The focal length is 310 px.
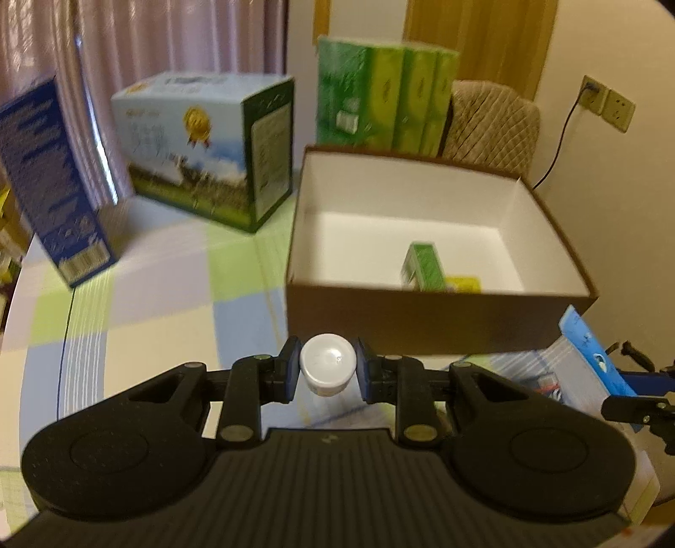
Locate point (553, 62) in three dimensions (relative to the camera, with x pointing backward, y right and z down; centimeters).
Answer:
(-60.6, 66.2, -63.2)

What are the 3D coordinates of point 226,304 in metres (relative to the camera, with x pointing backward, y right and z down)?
(-0.396, -0.136, 0.039)

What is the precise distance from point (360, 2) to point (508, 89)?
444 millimetres

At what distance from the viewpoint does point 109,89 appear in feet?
3.028

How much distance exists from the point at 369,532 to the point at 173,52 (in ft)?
4.987

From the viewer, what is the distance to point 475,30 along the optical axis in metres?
0.515

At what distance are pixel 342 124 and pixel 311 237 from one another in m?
0.179

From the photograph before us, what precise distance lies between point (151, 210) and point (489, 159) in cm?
83.6

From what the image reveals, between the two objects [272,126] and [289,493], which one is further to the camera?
[272,126]

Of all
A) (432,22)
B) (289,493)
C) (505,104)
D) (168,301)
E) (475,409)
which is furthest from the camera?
(505,104)

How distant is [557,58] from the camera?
585mm

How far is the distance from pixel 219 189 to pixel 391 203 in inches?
10.85

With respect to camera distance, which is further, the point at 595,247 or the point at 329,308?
the point at 595,247

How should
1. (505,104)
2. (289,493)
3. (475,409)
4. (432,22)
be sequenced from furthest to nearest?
(505,104) → (432,22) → (475,409) → (289,493)

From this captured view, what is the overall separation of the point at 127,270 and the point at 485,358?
1.734 ft

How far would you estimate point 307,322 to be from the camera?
1.002ft

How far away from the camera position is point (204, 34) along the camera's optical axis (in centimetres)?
96.4

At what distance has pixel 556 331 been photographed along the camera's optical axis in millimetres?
342

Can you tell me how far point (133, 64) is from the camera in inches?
35.95

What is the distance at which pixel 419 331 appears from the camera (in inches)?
12.61

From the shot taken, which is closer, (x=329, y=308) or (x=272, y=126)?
(x=329, y=308)

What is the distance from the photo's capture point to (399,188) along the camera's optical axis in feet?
1.602

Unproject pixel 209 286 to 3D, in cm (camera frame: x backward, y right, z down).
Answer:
(-41.0, -16.7, 1.7)
